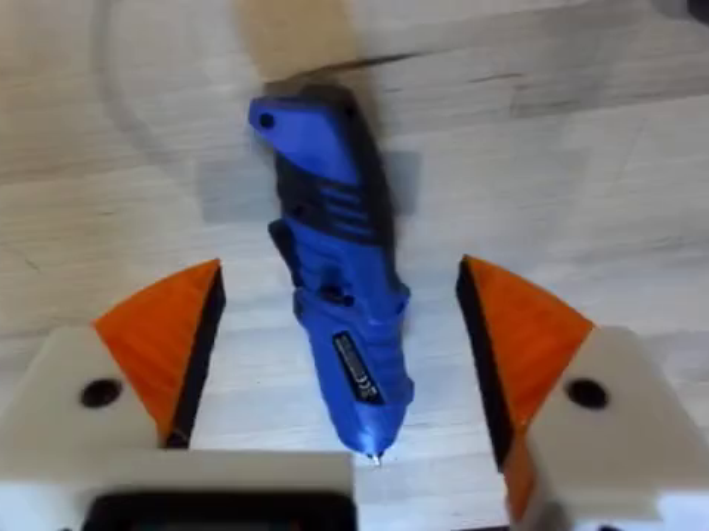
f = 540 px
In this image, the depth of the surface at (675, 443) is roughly 9.7cm.
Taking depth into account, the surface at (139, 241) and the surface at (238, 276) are 5.3cm apart.
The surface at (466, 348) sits 32.4cm from the camera.
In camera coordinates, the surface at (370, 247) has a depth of 24.0cm.
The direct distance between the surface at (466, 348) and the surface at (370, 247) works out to 11.7cm.
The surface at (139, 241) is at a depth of 26.8cm.
